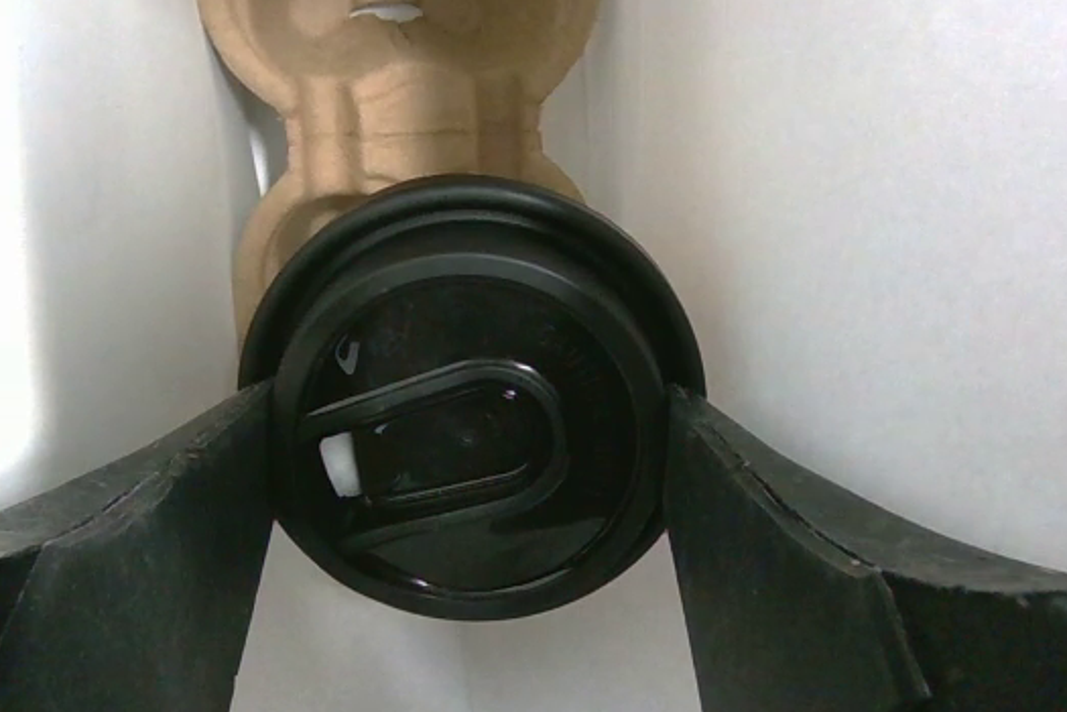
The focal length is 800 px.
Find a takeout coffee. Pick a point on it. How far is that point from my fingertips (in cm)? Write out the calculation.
Where the fingertips would meet: pixel (468, 404), depth ≈ 14.9 cm
Takeout coffee: pixel (464, 332), depth ≈ 13.1 cm
Ahead = object depth - fingertip depth = 13.1 - 14.9 = -1.8 cm
Right of the fingertips ≈ 0.0 cm
Down from the fingertips ≈ -1.4 cm
Straight-line distance = sqrt(ahead^2 + right^2 + down^2) = sqrt((-1.8)^2 + 0.0^2 + (-1.4)^2) = 2.3 cm
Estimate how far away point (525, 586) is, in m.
0.147
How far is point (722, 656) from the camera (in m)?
0.107
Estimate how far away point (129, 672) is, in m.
0.088
